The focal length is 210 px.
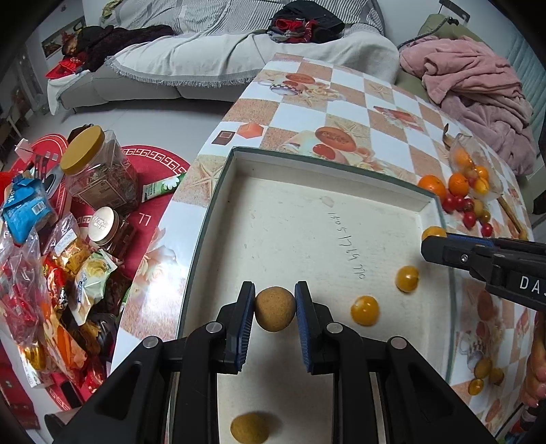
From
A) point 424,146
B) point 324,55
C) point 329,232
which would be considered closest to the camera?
point 329,232

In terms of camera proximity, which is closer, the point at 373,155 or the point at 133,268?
the point at 373,155

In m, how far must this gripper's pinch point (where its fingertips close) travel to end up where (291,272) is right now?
0.03

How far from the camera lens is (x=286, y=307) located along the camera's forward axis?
4.15 inches

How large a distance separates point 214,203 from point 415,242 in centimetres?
19.3

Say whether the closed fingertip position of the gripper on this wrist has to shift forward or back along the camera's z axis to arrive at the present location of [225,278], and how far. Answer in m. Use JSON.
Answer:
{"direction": "forward", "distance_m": 0.023}

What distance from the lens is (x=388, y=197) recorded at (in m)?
0.19

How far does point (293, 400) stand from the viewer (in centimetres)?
11.7

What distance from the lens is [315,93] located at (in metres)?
0.28

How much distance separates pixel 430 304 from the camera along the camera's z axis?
0.15 metres

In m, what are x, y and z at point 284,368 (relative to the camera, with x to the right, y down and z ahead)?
(0.006, 0.097, 0.128)

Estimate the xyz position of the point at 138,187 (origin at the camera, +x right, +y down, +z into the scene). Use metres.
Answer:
(-0.310, -0.103, 0.396)

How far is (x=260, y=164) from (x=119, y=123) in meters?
1.54

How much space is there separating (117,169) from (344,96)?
1.439 ft

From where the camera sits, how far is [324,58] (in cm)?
54.6

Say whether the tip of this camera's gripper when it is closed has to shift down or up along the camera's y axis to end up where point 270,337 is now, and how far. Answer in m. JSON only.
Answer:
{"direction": "down", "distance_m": 0.040}

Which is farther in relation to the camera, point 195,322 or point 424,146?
point 424,146

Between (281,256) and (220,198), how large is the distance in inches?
2.59

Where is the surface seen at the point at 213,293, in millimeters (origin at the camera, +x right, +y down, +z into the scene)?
(-46, 45, 148)

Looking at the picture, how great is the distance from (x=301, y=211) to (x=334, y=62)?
2.301ft

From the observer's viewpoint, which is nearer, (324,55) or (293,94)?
(293,94)

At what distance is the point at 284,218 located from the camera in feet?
0.58

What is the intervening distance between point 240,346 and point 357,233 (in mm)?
143

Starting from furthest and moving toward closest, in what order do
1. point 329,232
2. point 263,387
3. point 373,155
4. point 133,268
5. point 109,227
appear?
point 133,268, point 109,227, point 373,155, point 329,232, point 263,387

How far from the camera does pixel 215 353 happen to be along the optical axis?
0.07 meters

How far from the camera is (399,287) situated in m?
0.15

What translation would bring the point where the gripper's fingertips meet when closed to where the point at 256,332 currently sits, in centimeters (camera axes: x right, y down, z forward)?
(-1.3, 3.6, 0.8)
